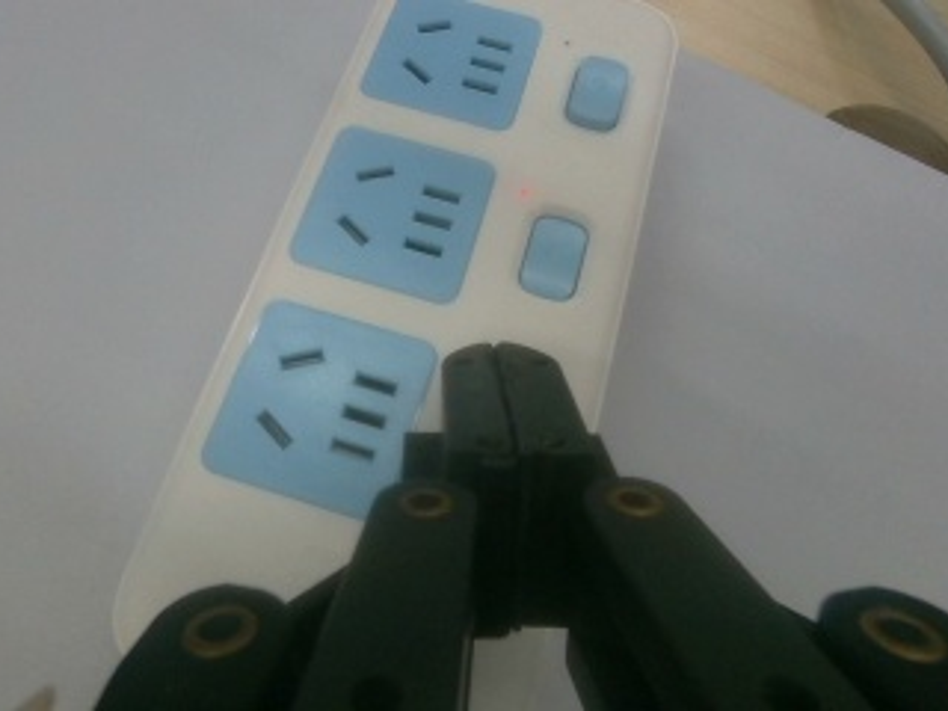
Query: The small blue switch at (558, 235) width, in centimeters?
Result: about 1.1 cm
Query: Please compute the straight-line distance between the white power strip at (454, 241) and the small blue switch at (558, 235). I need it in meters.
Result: about 0.021 m
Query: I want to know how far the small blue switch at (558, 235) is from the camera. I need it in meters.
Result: about 0.130 m
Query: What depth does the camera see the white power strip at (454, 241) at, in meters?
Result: about 0.129 m
